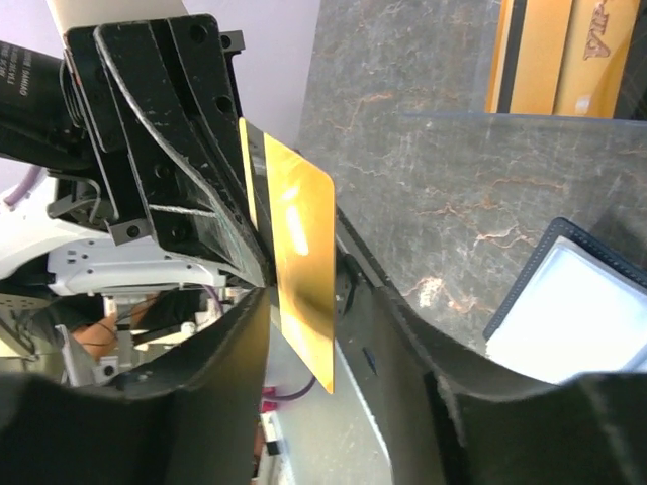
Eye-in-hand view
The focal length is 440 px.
[request] For this image, determine the depth of the surface at (137, 102).
[reply] About 17.5cm.
[request] Find the distance between the surface at (32, 208) and the camera.
[reply] About 35.4cm.
[request] Between the surface at (257, 398) and the surface at (15, 121), what's closest to the camera?
[reply] The surface at (257, 398).
[request] Would the surface at (506, 204) be farther from the viewpoint than the surface at (428, 273)? (yes/no)
[reply] No.
[request] Work out how far the surface at (134, 235) is from the camera's viewpoint.
[reply] About 21.4cm.
[request] So how far is the surface at (428, 273) from the surface at (15, 121)?
[reply] About 32.3cm.
[request] If you stretched a string from the surface at (134, 235) straight to the surface at (137, 102), how long would it be?
[reply] About 6.8cm.
[request] How far is the surface at (257, 398) away from the surface at (506, 204)?
[reply] About 24.7cm.
